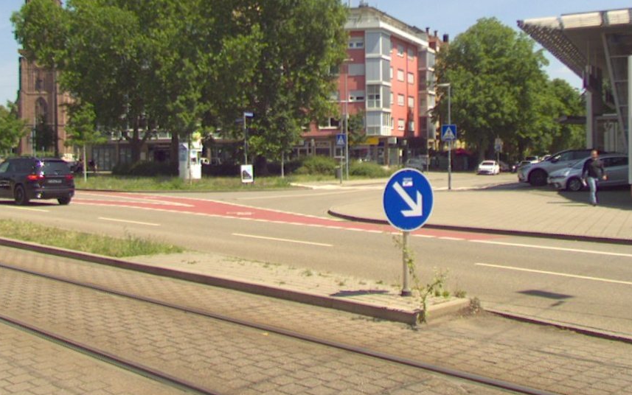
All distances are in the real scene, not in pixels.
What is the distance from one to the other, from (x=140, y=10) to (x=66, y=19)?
22.2 ft

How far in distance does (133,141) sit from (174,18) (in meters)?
15.7

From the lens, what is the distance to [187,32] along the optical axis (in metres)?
53.0

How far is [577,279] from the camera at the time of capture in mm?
9580

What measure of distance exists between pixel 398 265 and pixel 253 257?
7.89 ft

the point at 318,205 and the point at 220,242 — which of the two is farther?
the point at 318,205

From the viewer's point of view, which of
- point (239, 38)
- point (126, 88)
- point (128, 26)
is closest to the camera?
point (239, 38)

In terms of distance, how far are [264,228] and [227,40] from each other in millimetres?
35959

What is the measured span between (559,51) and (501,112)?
38.6 metres

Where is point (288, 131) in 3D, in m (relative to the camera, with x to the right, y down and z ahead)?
(-1.87, -4.31, 49.04)

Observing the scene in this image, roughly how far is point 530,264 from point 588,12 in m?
24.8

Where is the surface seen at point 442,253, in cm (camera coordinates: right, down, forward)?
(210, 91, 1262)

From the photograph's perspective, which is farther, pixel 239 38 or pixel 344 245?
pixel 239 38

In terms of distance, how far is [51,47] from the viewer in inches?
2494

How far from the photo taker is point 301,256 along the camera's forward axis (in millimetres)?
11947

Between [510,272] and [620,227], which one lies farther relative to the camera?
[620,227]

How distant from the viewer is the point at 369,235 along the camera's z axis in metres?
16.4

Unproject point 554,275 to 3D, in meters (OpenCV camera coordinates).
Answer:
(3.11, 0.98, 9.97)

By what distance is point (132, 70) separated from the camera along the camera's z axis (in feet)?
212

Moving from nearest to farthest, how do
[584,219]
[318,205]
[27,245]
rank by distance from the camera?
[27,245], [584,219], [318,205]

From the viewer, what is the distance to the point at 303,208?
26491mm

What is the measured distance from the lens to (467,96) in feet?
256

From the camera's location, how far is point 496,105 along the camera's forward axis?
79.0m
